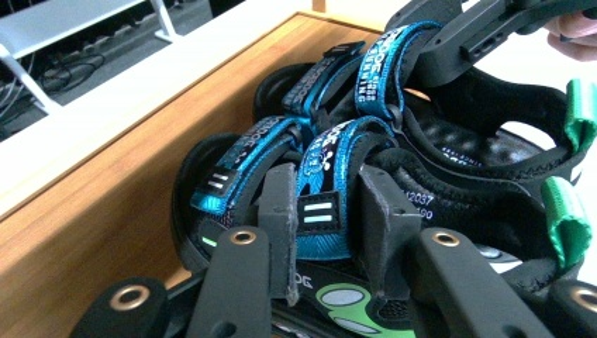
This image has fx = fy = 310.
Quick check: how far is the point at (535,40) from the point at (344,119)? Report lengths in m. 0.286 meters.
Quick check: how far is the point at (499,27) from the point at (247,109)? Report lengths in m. 0.195 meters.
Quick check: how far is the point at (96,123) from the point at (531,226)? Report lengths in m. 0.320 meters.
